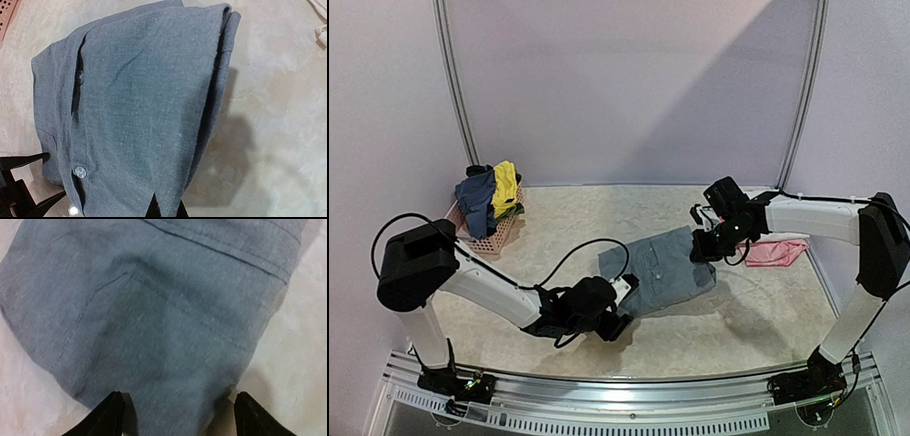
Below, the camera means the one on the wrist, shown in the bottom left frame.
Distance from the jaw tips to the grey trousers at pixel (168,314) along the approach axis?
About 0.042 meters.
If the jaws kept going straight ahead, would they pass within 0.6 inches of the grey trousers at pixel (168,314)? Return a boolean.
false
